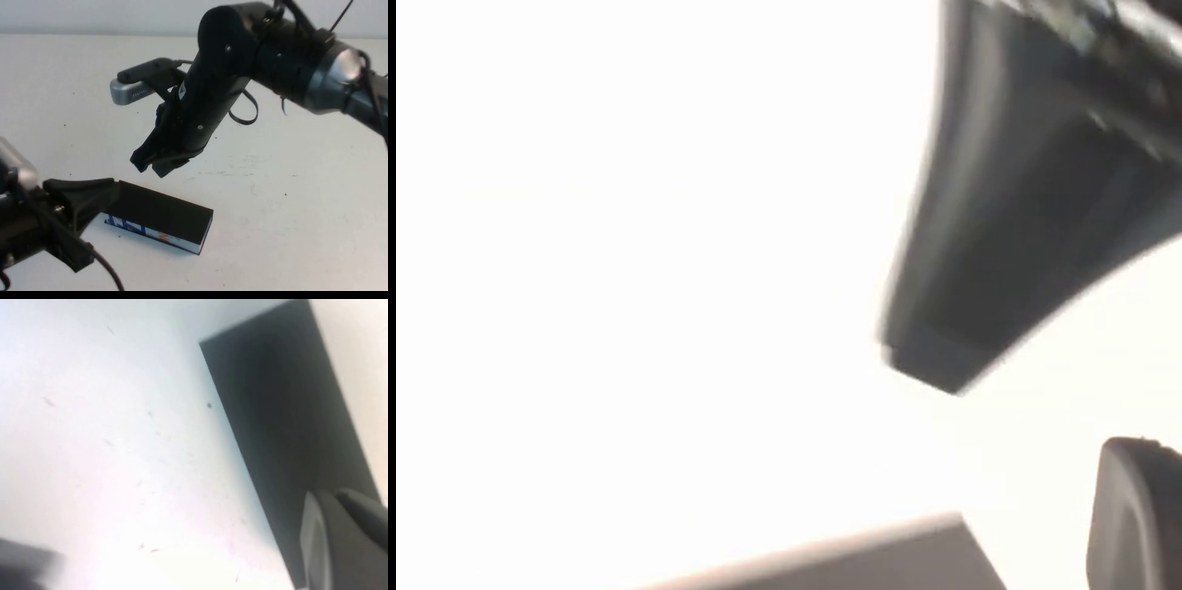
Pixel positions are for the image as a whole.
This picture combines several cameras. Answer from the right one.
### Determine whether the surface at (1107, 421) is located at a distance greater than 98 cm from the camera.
no

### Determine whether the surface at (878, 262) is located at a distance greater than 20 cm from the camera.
yes

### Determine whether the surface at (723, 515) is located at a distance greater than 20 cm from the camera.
yes

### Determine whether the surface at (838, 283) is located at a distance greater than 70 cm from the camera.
no

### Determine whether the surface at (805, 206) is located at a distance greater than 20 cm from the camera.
yes

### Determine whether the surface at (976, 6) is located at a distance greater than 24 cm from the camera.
no

